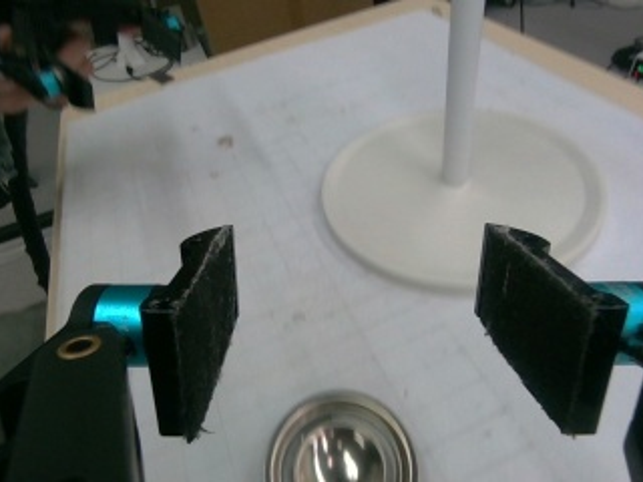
[request] In the actual world, the spot at x=298, y=231 is how far from the spot at x=344, y=302 (millimeters)?
[reply] 78 millimeters.
[request] What's the depth to the spot at x=254, y=145 (millimeters)?
[reply] 435 millimeters.
[request] Depth ordering question: the spot at x=15, y=95 in front of the spot at x=591, y=79 relative to the camera?
[reply] Yes.
